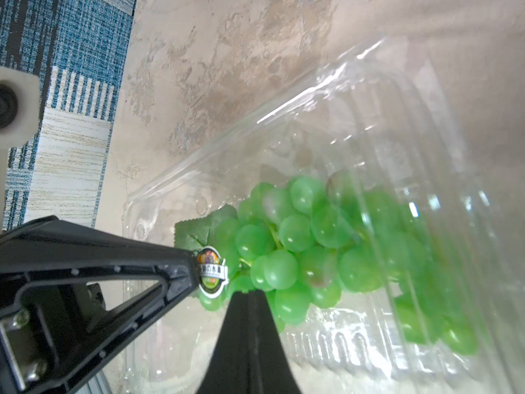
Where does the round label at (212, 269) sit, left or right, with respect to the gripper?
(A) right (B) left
(B) left
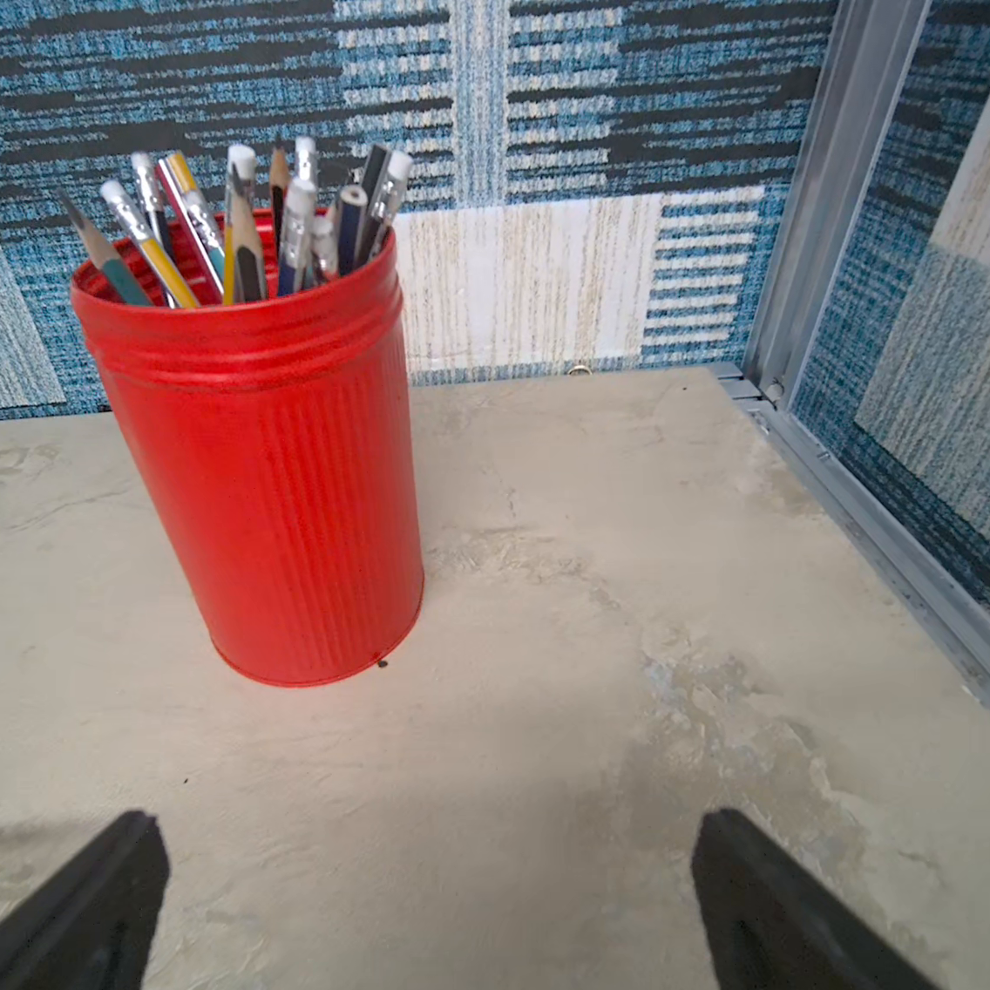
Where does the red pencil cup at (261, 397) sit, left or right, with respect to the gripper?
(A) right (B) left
(B) left
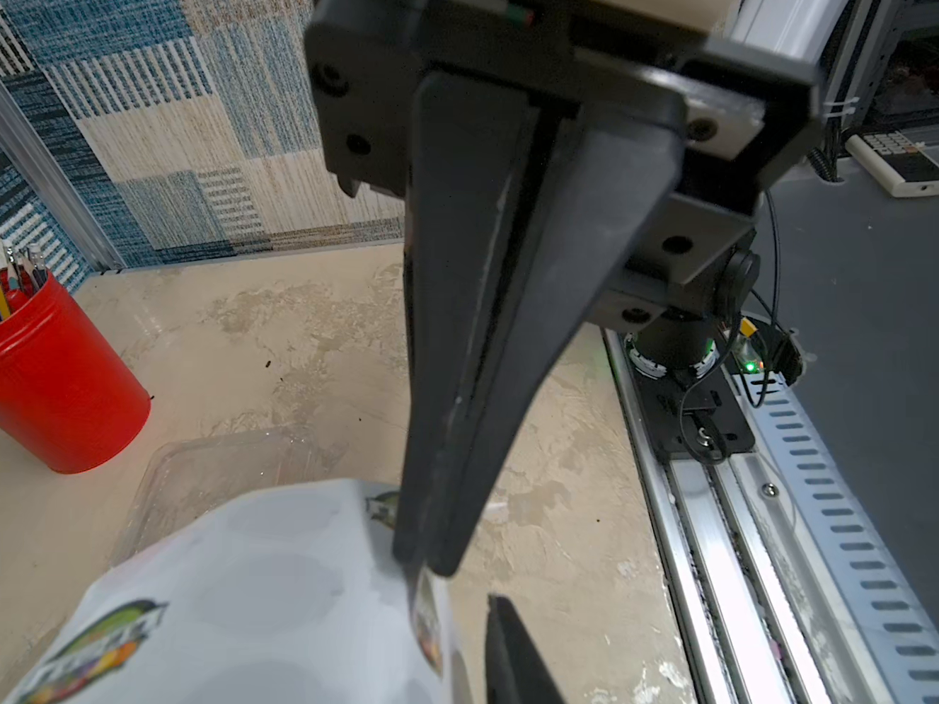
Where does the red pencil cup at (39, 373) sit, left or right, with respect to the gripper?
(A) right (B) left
(B) left
